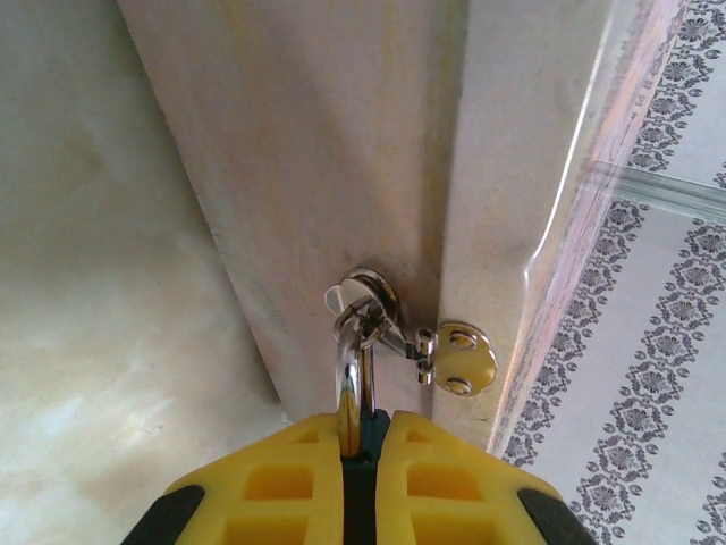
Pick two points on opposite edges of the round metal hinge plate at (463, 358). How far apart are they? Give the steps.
True span ≈ 1.2 cm
Edge pixels: (432, 356), (495, 362)
Span in pixels = sqrt((495 - 432)^2 + (362 - 356)^2) = 63 px
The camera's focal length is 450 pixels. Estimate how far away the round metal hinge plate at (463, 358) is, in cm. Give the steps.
Depth = focal length * true span / span in pixels = 450 * 1.2 / 63 = 8.6 cm
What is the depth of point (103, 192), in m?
0.100
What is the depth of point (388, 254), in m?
0.078
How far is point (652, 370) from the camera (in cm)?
64.6
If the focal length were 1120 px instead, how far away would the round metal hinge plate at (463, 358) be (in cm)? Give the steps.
Depth = focal length * true span / span in pixels = 1120 * 1.2 / 63 = 21.3 cm
